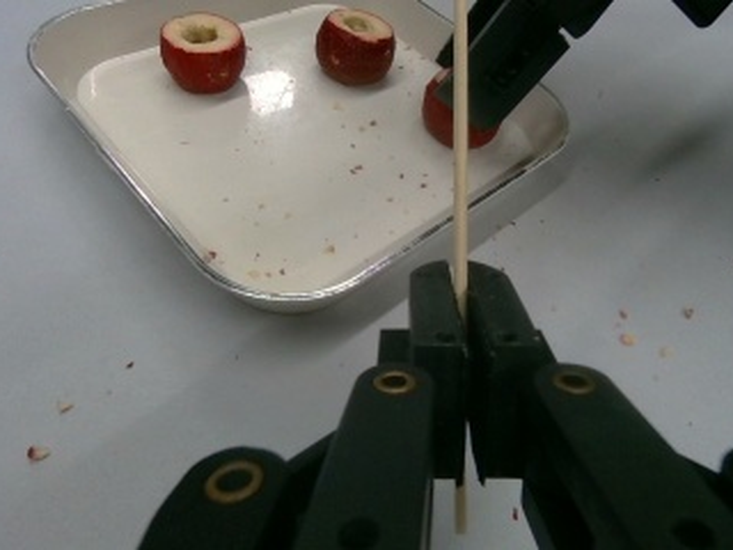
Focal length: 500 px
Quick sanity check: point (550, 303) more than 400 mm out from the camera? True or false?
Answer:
false
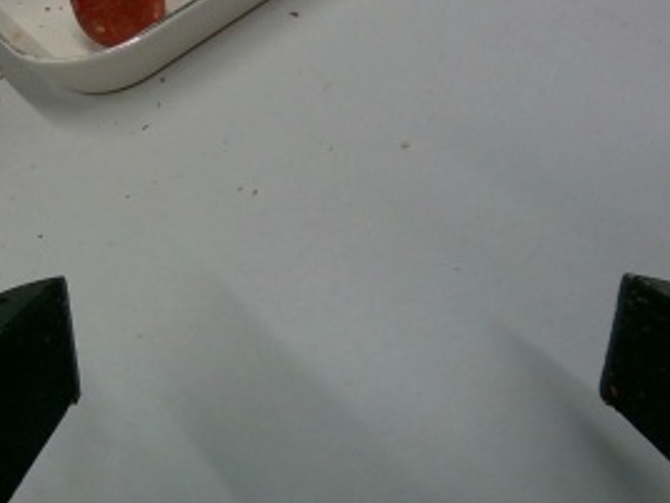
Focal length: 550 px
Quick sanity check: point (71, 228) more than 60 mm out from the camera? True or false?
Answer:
true
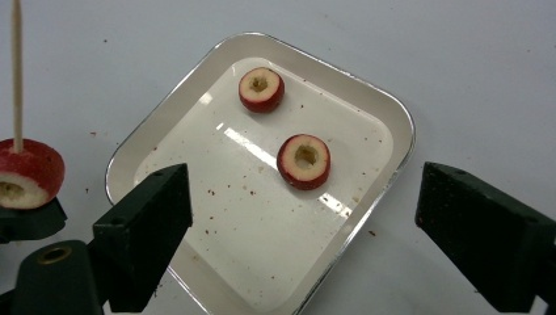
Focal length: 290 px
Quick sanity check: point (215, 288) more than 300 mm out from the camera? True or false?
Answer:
false
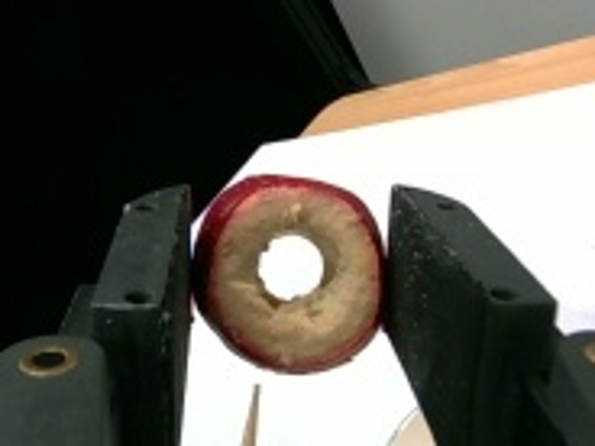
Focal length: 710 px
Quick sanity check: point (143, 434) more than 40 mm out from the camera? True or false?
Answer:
true
